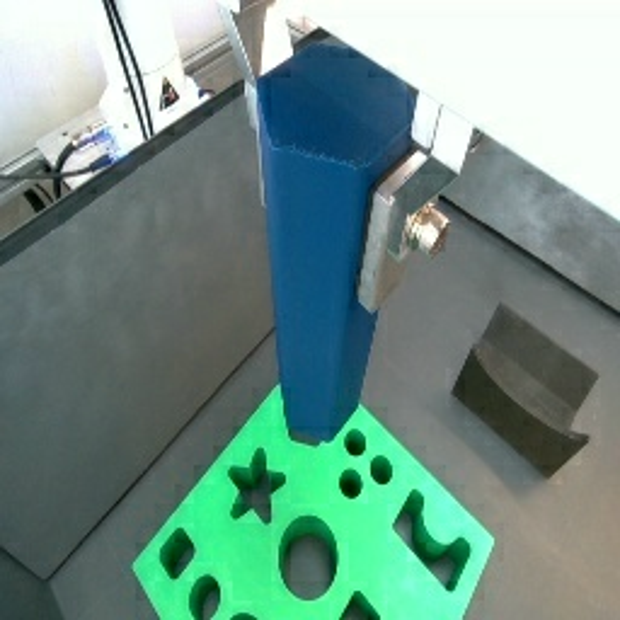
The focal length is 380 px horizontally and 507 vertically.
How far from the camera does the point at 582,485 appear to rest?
0.407 metres

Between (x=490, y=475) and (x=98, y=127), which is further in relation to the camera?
(x=98, y=127)

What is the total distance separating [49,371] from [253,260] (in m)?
0.237

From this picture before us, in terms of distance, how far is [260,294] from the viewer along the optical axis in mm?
490

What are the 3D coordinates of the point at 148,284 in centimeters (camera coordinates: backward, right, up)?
(-41.5, -16.9, 2.3)

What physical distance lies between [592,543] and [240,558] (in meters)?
0.350

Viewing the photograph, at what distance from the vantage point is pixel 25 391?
0.356 metres

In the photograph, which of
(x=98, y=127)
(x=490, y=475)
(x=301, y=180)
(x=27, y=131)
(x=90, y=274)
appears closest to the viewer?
(x=301, y=180)

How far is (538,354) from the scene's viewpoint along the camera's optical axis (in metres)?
0.456

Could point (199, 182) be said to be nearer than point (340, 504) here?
No

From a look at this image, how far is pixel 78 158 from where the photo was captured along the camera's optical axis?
0.620 meters

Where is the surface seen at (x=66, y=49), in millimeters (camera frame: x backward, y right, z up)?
(-760, -478, 400)

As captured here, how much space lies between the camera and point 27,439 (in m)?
0.358

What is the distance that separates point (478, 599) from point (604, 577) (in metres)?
0.125

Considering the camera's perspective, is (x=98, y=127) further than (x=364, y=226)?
Yes

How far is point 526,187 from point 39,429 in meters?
0.651

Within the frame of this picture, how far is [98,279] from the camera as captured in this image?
15.30 inches

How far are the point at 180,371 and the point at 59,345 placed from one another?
0.122 metres

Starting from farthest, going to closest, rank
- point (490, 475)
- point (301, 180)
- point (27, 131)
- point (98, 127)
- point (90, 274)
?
point (27, 131) > point (98, 127) > point (490, 475) > point (90, 274) > point (301, 180)

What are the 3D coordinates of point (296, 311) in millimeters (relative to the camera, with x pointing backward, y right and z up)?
(-163, -3, 0)

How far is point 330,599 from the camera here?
318 mm

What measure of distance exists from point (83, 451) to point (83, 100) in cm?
67.5

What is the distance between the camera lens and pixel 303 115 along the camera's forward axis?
0.120 meters
